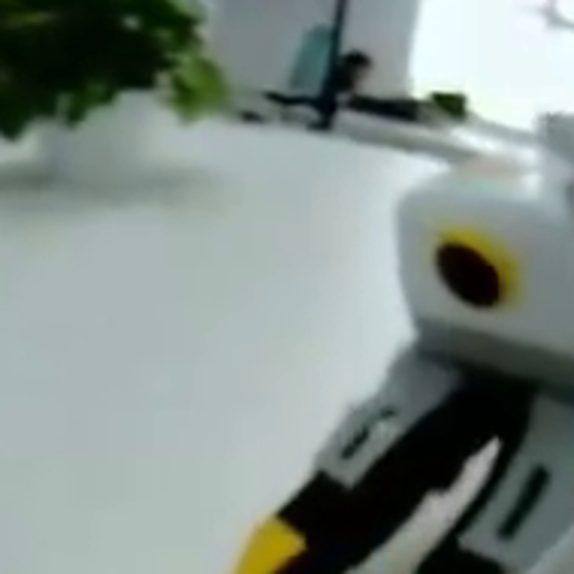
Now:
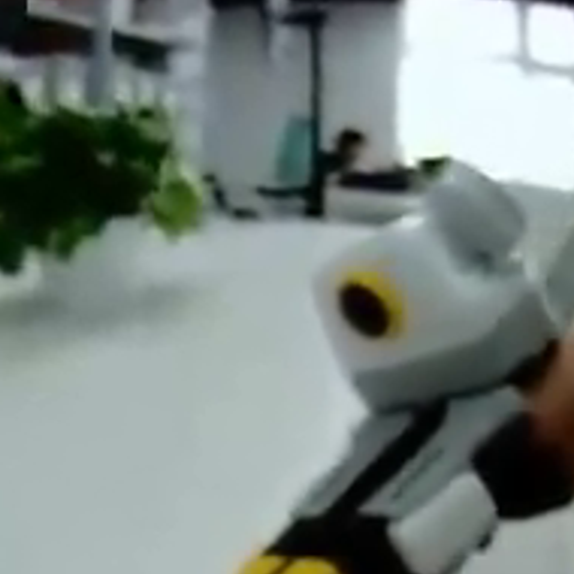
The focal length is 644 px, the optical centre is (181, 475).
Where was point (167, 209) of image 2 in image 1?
[193, 83]
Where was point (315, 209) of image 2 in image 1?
[324, 123]
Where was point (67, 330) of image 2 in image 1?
[68, 205]
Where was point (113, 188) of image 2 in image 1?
[132, 57]
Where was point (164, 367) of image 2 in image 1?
[177, 249]
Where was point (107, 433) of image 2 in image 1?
[114, 311]
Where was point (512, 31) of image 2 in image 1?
out of view
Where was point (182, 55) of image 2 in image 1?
out of view
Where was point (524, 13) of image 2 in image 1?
out of view
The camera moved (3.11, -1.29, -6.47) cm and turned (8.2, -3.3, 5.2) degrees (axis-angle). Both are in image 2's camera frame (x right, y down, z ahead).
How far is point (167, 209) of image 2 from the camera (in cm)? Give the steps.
In image 1: (193, 83)
Lens distortion: too large to triangulate
Depth: about 73.9 cm
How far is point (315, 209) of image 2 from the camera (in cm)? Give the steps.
In image 1: (324, 123)
Lens distortion: too large to triangulate
Depth: about 198.3 cm
